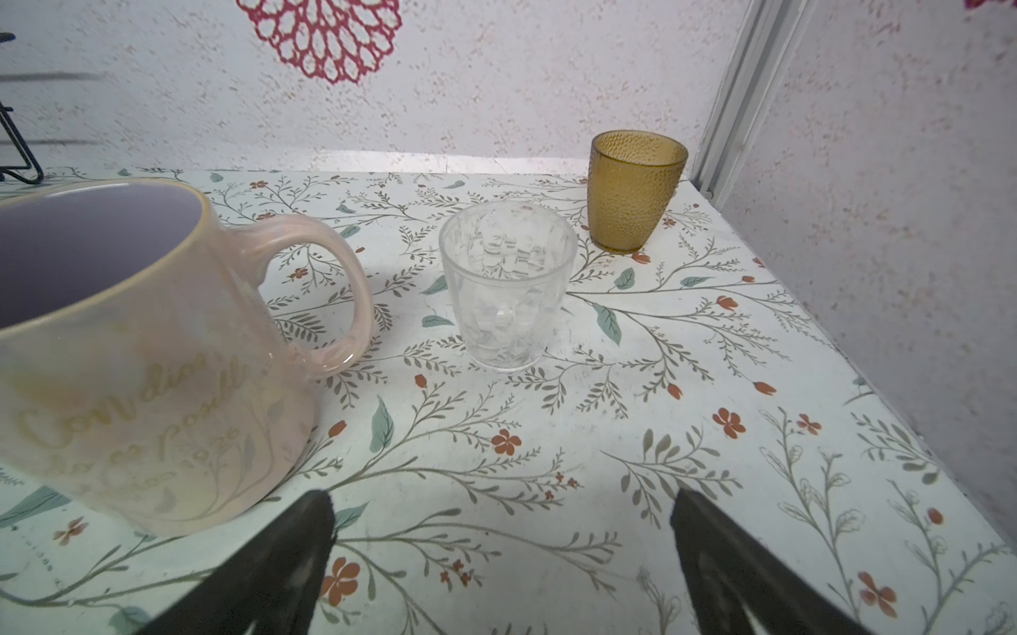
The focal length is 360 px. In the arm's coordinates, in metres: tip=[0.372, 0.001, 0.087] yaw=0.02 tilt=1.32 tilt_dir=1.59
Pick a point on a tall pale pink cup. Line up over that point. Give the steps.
Tall pale pink cup: at (157, 404)
Spot straight below the gripper: (500, 592)
Error right in the image: about -0.109 m
Error up in the image: about 0.029 m
Image right, in the arm's axes = (cos(yaw), sin(yaw)) = (cos(0.02), sin(0.02)) = (1.000, 0.020)
Image up, in the arm's axes = (-sin(yaw), cos(yaw)) = (-0.020, 1.000)
Move = error right * image right + error up * image up = -0.109 * (1.000, 0.020) + 0.029 * (-0.020, 1.000) = (-0.110, 0.027) m
New position = tip + move = (0.372, 0.001) + (-0.110, 0.027) = (0.262, 0.028) m
Distance to move = sqrt((-0.110)^2 + 0.027^2) = 0.113 m
Lined up to begin with (within 0.02 m)? 0.113 >= 0.02, so no
